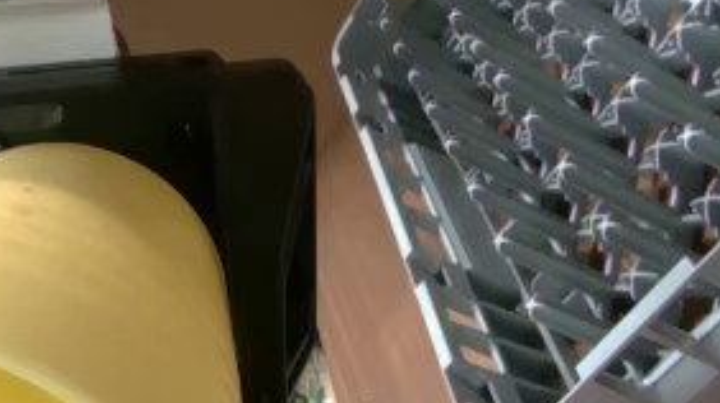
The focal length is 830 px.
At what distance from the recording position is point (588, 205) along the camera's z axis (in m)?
0.535

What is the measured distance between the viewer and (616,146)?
54.2 centimetres

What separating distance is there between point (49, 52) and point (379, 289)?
0.576 m

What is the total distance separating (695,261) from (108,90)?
25.2 cm

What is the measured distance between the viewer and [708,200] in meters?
0.451

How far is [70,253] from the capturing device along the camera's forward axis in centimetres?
8.7

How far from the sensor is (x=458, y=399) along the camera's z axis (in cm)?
41.6

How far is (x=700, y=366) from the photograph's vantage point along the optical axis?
0.365m

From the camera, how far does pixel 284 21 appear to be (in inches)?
33.54

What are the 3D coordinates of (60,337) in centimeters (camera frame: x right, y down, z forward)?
(-2.7, 1.2, 7.0)

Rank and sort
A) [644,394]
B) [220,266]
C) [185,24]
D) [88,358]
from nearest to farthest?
1. [88,358]
2. [220,266]
3. [644,394]
4. [185,24]

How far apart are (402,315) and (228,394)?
0.600 m

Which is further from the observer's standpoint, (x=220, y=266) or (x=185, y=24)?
(x=185, y=24)

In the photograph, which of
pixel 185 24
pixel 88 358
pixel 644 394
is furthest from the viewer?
pixel 185 24

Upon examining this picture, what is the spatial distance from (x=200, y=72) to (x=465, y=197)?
456 millimetres

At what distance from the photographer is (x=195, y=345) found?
0.094 metres

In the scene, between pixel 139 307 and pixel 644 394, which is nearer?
pixel 139 307

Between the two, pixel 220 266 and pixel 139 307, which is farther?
pixel 220 266

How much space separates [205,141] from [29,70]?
4.1 cm

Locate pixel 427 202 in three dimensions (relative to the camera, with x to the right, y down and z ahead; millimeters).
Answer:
(44, 1, 582)

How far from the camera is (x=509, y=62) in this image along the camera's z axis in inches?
22.77

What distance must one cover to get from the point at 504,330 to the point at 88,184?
1.312 feet

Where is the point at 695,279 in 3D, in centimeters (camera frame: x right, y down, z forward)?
(12.6, 3.0, 33.4)
